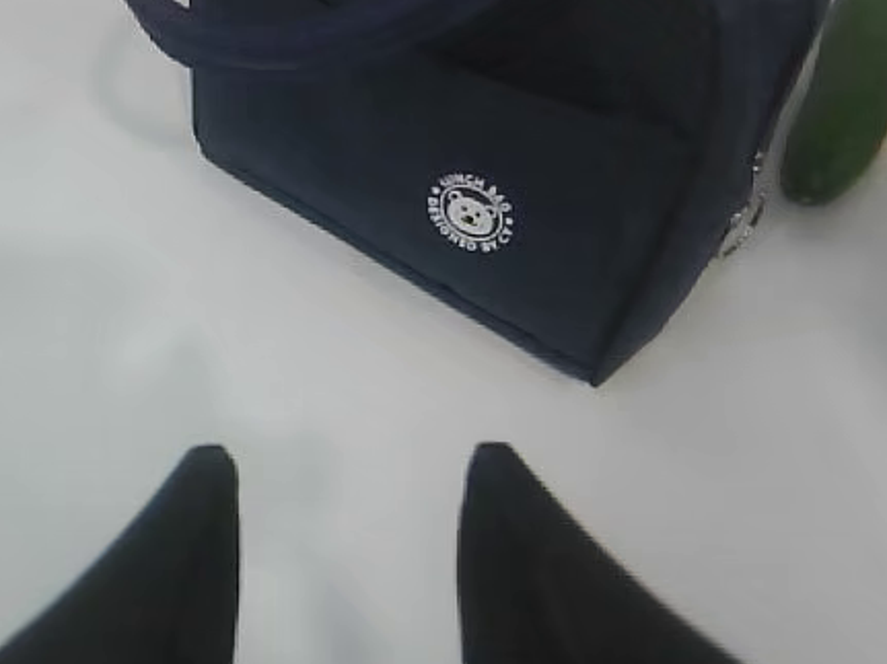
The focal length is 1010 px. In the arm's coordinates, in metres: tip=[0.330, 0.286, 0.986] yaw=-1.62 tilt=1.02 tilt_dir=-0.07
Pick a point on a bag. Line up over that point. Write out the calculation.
Bag: pixel (536, 58)
Spot straight below the gripper: below the picture
Offset right in the picture ~ 0.061 m
Offset up in the picture ~ 0.183 m
Picture right, in the arm's axes = (cos(yaw), sin(yaw)) = (cos(-1.62), sin(-1.62)) = (-0.049, -0.999)
Picture up, in the arm's axes = (-sin(yaw), cos(yaw)) = (0.999, -0.049)
Move = offset right * picture right + offset up * picture up = 0.061 * (-0.049, -0.999) + 0.183 * (0.999, -0.049) = (0.180, -0.070) m
Target = tip + move = (0.330, 0.286) + (0.180, -0.070) = (0.510, 0.216) m
Distance to move = sqrt(0.180**2 + (-0.070)**2) = 0.193 m
Lined up before the move (within 0.02 m)? 0.193 >= 0.02, so no
